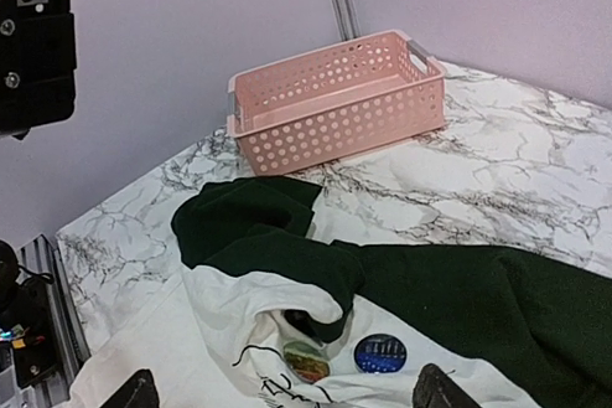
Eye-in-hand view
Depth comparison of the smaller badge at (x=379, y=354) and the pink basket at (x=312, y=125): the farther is the pink basket.
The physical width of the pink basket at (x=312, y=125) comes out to 29 cm.
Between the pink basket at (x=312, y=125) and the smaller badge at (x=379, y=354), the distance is 29 cm.
